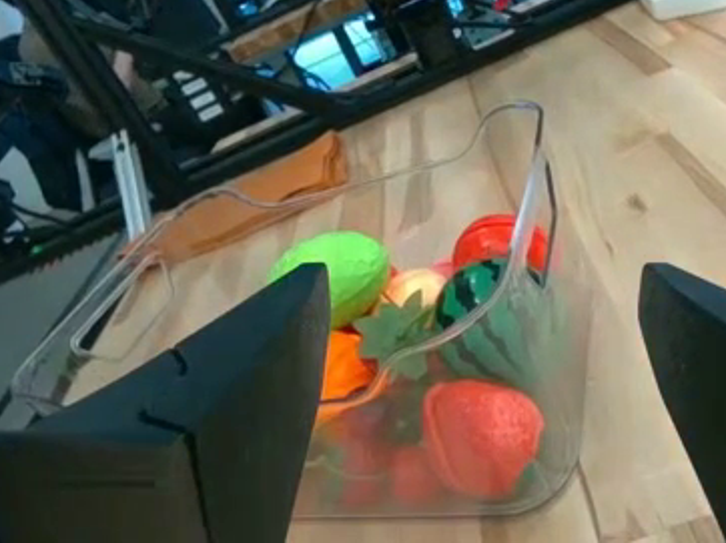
(1) How much is the width of the red toy strawberry at 486,423?
Solution: 0.045m
(2) Depth-wise, which is further back, the red toy strawberry at 486,423 or the light green fruit at 351,253?
Solution: Probably the light green fruit.
